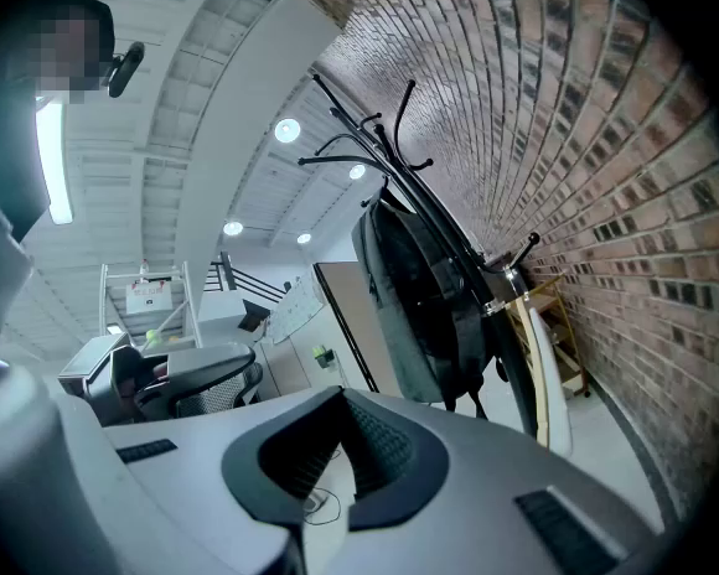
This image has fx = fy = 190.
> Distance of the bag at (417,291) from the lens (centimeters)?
32.0 centimeters.
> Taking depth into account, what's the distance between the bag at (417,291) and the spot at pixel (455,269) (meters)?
0.088 meters.
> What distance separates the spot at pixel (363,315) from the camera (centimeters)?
156.3 centimeters.
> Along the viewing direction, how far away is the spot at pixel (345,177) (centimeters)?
454.6 centimeters.
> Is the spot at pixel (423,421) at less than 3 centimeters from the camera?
Nope.
